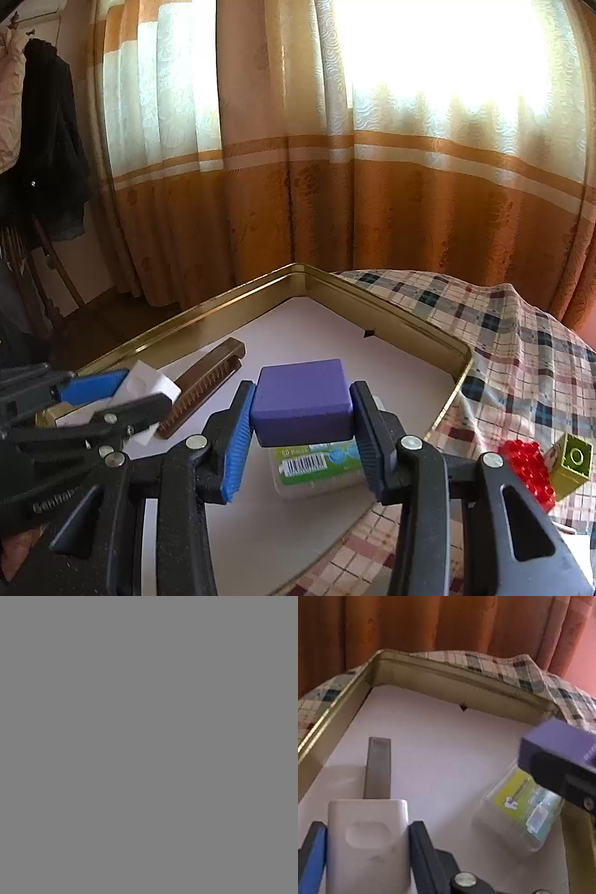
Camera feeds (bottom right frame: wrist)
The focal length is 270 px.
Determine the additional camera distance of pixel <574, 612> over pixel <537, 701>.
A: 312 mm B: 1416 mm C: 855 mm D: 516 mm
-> A
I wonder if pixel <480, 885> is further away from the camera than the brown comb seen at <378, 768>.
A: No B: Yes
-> A
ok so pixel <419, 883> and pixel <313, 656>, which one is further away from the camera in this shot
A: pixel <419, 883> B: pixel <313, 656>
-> B
